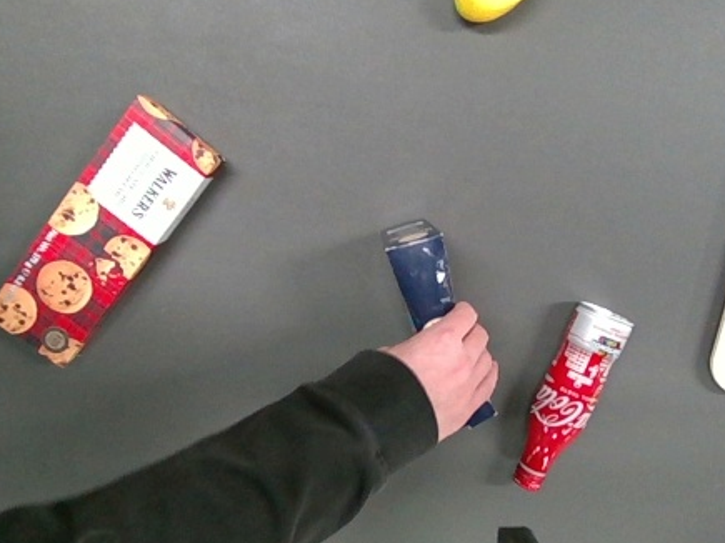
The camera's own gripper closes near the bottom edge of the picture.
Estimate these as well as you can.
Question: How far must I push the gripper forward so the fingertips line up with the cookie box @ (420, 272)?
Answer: approx. 38.0 cm

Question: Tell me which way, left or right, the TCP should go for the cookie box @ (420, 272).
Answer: right

